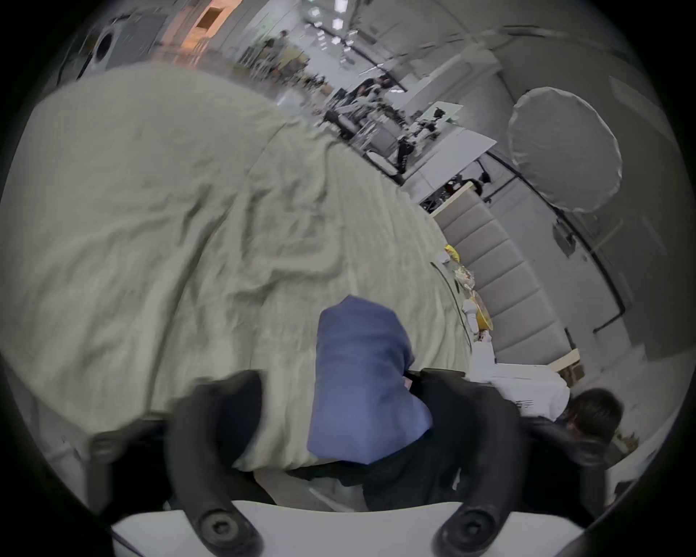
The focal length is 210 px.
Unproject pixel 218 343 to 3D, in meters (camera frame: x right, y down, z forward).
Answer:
(-0.108, 0.053, 0.144)

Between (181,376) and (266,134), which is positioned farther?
(266,134)

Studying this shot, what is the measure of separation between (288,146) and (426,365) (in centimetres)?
59.3

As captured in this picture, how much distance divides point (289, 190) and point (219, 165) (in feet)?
0.43

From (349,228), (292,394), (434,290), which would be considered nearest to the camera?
(292,394)

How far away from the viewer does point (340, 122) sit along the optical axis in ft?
9.87

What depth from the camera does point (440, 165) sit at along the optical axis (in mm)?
2733

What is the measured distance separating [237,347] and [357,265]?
242 millimetres

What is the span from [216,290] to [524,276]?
1.10 meters

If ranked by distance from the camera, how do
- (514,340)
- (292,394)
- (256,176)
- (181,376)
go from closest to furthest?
(181,376) < (292,394) < (256,176) < (514,340)

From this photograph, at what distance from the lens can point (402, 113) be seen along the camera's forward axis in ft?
6.89

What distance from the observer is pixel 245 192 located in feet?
0.85

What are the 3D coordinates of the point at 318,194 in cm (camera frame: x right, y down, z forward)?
(-6.2, -17.3, 39.7)

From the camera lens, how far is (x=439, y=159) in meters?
2.81

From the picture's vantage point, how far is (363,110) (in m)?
2.97

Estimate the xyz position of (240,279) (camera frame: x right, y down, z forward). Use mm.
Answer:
(-110, 0, 191)

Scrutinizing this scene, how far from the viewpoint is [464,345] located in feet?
1.74

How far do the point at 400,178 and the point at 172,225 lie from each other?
3.05m

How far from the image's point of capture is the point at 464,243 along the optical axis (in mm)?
1056

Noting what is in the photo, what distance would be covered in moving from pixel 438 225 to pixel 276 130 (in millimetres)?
1128

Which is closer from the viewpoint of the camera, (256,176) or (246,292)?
(246,292)

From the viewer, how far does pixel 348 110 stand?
9.758 ft

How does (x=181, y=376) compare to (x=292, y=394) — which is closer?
(x=181, y=376)
